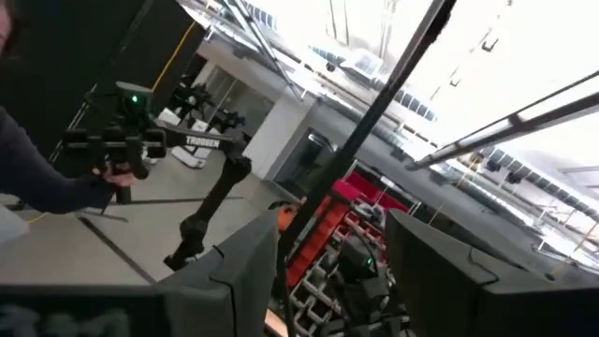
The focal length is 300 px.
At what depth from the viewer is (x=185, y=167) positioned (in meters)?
4.636

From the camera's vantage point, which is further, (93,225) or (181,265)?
(93,225)

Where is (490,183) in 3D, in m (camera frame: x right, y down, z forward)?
(2.672, 0.182, 4.230)

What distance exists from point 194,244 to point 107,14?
5.177 feet

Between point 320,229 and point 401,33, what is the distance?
2287mm

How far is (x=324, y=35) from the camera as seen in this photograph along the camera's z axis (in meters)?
4.089

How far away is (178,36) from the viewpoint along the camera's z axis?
2120 mm

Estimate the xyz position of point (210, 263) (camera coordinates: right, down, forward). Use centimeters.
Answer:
(-2.0, 2.0, 6.6)

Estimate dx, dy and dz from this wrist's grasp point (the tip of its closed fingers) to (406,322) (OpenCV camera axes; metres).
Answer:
(0.182, 0.259, 0.439)

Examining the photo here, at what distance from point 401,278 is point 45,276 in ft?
6.943

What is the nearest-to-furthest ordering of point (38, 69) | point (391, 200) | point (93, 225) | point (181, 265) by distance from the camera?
point (181, 265) < point (38, 69) < point (93, 225) < point (391, 200)

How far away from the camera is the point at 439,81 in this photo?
3.764 meters

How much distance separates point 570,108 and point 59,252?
117.30 inches

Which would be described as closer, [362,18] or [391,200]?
[362,18]

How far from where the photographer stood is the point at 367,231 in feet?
7.721

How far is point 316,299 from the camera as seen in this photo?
7.704 ft

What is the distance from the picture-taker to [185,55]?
2.244 metres

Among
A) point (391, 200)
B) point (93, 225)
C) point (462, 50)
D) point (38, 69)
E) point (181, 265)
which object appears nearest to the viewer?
point (181, 265)

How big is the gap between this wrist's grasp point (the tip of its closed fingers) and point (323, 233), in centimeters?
268.7

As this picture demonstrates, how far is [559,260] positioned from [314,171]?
385.7 centimetres

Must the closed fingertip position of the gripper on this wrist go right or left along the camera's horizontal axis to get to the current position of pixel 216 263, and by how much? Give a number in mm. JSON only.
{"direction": "left", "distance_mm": 29}

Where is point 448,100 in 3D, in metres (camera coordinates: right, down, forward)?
(1.931, -0.904, 3.935)

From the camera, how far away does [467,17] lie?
262.8 cm

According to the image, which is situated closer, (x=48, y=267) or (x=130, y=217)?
(x=48, y=267)

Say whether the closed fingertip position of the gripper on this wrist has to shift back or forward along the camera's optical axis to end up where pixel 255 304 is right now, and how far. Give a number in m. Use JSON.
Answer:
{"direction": "back", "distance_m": 0.036}

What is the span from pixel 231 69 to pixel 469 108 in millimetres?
3670

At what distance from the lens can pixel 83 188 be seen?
2.050 ft
